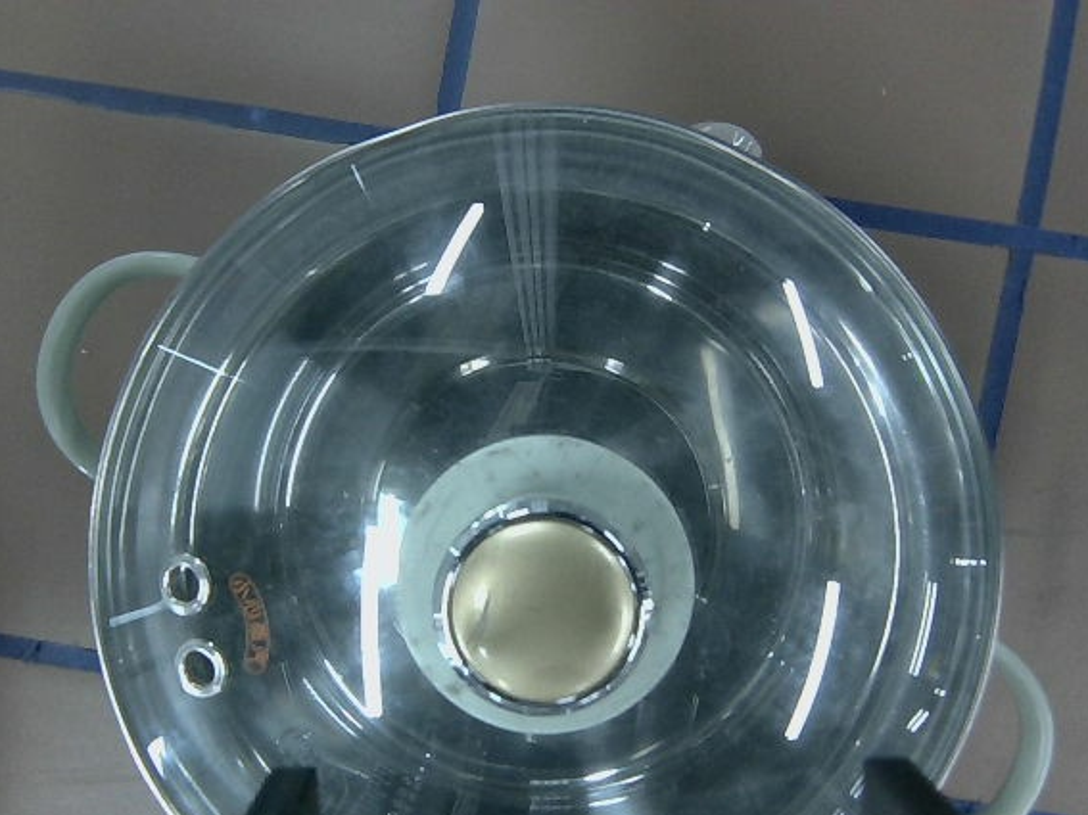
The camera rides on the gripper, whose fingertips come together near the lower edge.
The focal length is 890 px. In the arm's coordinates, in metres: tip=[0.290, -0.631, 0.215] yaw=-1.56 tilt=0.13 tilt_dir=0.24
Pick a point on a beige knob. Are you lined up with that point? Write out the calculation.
Beige knob: at (544, 610)
Spot straight below the gripper: (579, 739)
Gap right in the picture ≈ -0.007 m
Gap up in the picture ≈ 0.028 m
Picture right, in the arm's axes = (cos(yaw), sin(yaw)) = (cos(-1.56), sin(-1.56)) = (0.011, -1.000)
Picture up, in the arm's axes = (-sin(yaw), cos(yaw)) = (1.000, 0.011)
Move = gap right × picture right + gap up × picture up = -0.007 × (0.011, -1.000) + 0.028 × (1.000, 0.011) = (0.028, 0.007) m
Goal = tip + move = (0.290, -0.631) + (0.028, 0.007) = (0.318, -0.624) m
Distance to move = √(0.028² + 0.007²) = 0.029 m
Lined up (within 0.02 m)? 0.029 ≥ 0.02, so no
